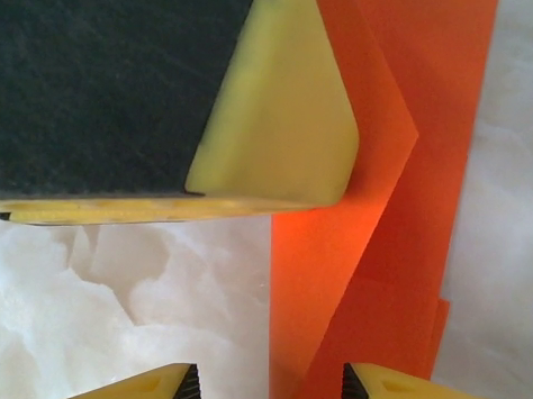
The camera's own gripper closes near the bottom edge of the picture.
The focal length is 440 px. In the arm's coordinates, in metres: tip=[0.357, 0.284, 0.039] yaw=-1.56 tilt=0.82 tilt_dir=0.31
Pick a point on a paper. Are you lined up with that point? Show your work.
Paper: pixel (430, 17)
Where the gripper would land, going straight down: (298, 382)
Offset right in the image ~ 0.044 m
Offset up in the image ~ 0.106 m
Image right, in the arm's axes = (cos(yaw), sin(yaw)) = (cos(-1.56), sin(-1.56)) = (0.011, -1.000)
Image up, in the arm's axes = (-sin(yaw), cos(yaw)) = (1.000, 0.011)
Move = offset right * image right + offset up * image up = 0.044 * (0.011, -1.000) + 0.106 * (1.000, 0.011) = (0.106, -0.043) m
Target = tip + move = (0.357, 0.284) + (0.106, -0.043) = (0.463, 0.241) m
Distance to move = sqrt(0.106**2 + (-0.043)**2) = 0.114 m
Lined up (within 0.02 m)? 0.114 >= 0.02, so no
